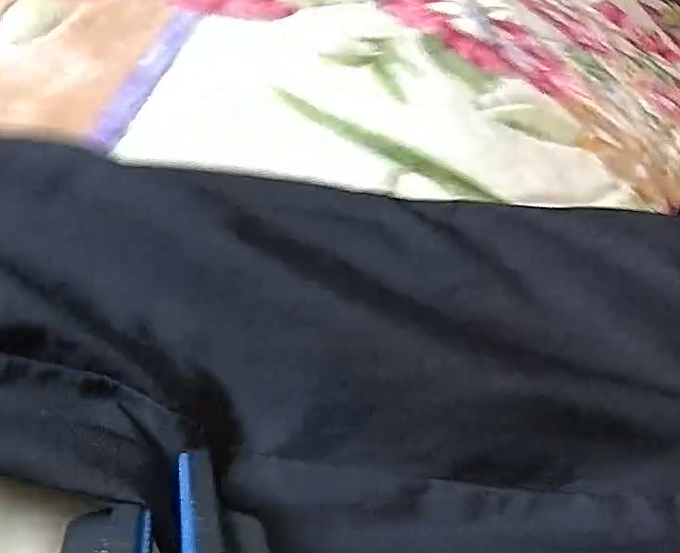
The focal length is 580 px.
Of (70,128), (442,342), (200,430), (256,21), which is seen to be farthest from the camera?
(256,21)

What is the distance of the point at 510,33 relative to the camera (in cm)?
46.5

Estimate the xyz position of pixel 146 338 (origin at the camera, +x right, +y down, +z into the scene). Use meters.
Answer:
(-0.043, 0.014, 0.125)

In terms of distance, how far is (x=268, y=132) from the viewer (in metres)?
0.21

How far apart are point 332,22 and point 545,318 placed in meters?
0.23

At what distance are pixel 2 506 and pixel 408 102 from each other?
0.25 meters

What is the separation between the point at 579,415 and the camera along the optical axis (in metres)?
0.15

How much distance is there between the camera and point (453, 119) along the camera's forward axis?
28.4 centimetres

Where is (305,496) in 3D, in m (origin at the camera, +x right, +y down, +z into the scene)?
(-0.006, 0.048, 0.121)

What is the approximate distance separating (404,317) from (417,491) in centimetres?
4.7

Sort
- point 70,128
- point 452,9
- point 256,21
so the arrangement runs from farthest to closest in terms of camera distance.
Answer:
point 452,9 → point 256,21 → point 70,128

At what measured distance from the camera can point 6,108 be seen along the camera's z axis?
0.17 metres

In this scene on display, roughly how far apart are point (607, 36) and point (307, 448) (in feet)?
2.82

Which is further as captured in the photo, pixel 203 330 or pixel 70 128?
pixel 70 128

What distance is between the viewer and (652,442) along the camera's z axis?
15.9cm

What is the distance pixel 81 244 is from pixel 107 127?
0.232 feet

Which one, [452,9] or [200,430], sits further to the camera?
[452,9]

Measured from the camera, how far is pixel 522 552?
12.7cm

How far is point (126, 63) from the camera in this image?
0.711ft

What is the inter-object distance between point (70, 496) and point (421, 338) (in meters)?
0.10

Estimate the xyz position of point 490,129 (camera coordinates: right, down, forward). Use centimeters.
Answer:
(8.2, -7.6, 29.6)

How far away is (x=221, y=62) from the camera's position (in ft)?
0.80

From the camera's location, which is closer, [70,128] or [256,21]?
[70,128]
